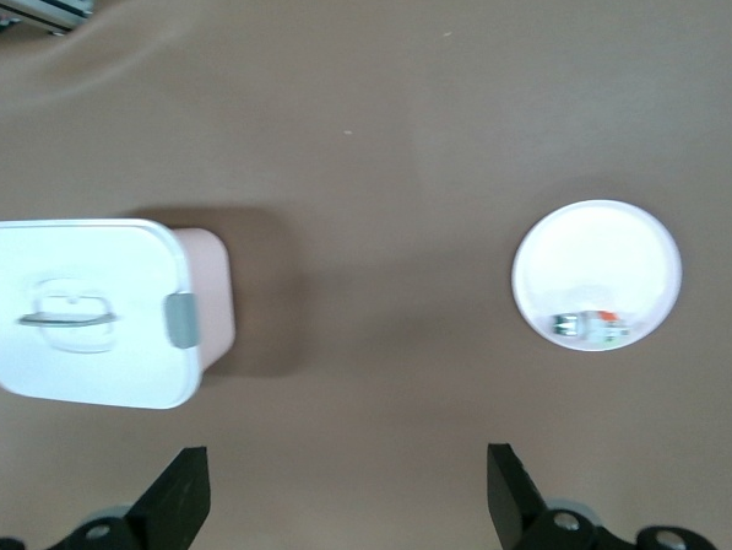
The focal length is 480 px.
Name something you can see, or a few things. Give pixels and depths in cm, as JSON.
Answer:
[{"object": "pink plate", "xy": [597, 275], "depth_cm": 56.7}]

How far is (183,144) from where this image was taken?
689 millimetres

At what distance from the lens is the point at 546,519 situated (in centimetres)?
10.5

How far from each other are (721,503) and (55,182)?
1055 millimetres

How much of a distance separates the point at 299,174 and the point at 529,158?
29.8cm

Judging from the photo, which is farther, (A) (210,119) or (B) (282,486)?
(B) (282,486)

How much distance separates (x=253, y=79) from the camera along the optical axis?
643 millimetres

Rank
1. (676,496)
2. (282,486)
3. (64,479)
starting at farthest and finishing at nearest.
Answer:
(64,479)
(282,486)
(676,496)

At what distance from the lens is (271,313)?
0.70 metres

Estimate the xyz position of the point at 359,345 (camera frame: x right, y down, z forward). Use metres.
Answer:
(-0.008, 0.100, 0.673)

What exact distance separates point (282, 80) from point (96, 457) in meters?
0.73

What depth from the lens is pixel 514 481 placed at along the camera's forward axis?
0.12 meters

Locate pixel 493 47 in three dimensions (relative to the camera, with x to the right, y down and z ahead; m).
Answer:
(0.151, -0.269, 0.557)

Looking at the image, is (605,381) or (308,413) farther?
(308,413)

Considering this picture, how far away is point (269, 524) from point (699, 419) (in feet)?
2.14

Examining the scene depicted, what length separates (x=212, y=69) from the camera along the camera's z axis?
65.6 cm

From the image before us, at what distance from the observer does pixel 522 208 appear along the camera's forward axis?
0.58m

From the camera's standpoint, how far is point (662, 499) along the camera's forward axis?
0.60 m
